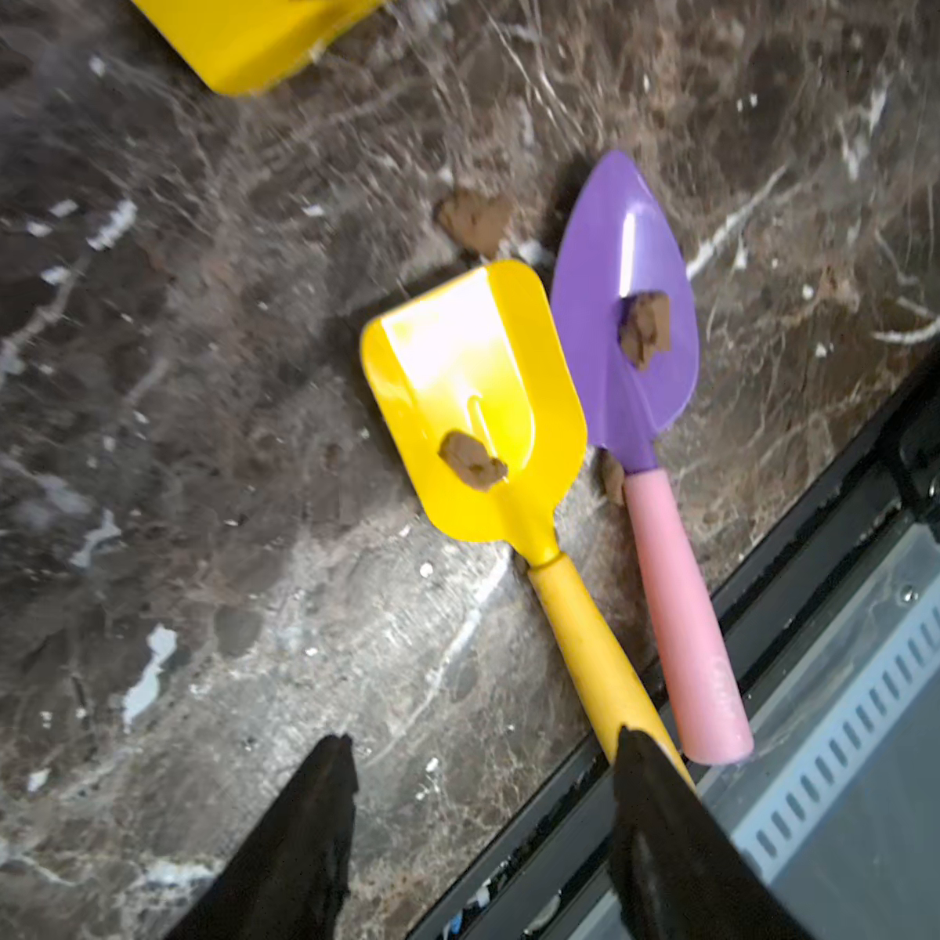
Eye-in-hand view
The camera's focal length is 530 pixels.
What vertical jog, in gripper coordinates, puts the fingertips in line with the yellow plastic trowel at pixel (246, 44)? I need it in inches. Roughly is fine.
5 in up.
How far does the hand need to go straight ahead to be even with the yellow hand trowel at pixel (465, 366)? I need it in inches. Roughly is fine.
5 in.
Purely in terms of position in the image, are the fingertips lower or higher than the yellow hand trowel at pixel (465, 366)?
Lower.
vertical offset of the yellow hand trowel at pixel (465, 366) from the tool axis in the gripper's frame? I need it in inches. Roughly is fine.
1 in up.
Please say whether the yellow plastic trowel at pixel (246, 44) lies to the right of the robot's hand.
No.
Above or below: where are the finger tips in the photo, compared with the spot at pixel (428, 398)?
Below.
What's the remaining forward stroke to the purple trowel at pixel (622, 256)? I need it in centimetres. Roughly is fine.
15 cm.
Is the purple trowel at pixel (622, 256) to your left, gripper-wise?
No.
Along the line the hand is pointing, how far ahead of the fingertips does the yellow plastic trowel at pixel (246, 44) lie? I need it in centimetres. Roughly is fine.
13 cm.
